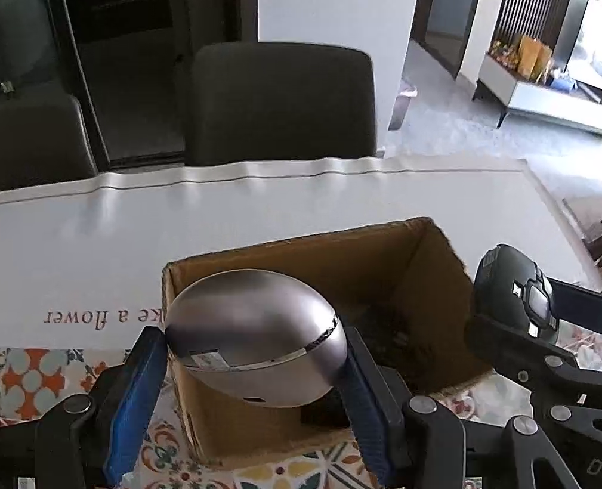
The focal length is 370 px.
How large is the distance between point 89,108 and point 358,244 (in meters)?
1.500

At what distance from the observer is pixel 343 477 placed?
309mm

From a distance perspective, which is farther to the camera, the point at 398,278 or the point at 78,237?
the point at 78,237

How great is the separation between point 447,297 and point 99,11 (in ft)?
10.494

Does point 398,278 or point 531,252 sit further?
point 531,252

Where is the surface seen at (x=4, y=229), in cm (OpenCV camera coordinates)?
(-46.4, -2.4, 44.0)

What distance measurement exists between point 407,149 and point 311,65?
135.8 cm

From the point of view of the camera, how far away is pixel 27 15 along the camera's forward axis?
912mm

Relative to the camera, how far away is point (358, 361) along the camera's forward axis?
98 millimetres

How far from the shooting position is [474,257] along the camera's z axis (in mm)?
497

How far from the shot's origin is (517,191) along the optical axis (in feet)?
1.992

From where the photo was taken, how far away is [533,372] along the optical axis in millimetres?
111

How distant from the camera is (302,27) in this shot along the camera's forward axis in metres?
1.162

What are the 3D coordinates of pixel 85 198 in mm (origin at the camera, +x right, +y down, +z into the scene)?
(-331, -72, 494)

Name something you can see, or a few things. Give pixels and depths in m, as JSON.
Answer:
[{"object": "black hub", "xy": [511, 282], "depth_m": 0.145}, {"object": "open cardboard box", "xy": [373, 249], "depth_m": 0.311}]

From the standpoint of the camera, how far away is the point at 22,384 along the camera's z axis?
1.020ft

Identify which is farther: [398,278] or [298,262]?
[398,278]

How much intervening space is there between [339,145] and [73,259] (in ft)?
1.762
